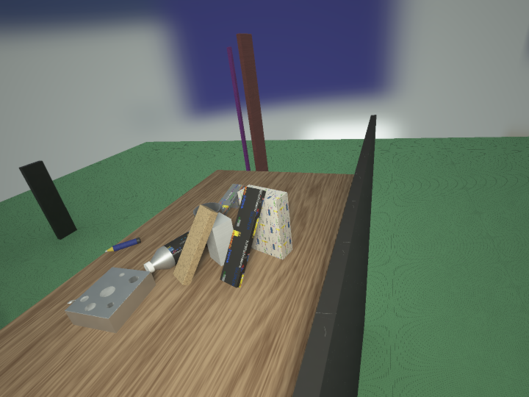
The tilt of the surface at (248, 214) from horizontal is 53°.
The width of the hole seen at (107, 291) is 3.3 centimeters.
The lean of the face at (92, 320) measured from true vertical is 0°.
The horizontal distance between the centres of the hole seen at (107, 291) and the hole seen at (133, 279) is 5.8 centimeters.
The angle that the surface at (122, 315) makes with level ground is 90°.
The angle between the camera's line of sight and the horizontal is 27°.
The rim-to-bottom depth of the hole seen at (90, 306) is 1.1 centimeters.
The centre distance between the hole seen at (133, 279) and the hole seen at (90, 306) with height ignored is 10.0 centimeters.
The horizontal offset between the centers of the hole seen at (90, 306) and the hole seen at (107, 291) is 4.6 centimeters.
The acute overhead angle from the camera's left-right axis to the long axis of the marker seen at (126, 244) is 26°.
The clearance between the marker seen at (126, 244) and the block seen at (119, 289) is 14.7 centimeters.
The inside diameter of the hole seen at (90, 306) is 2.2 centimeters.
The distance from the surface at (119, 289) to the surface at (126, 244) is 25.5 centimeters.
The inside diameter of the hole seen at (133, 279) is 2.4 centimeters.
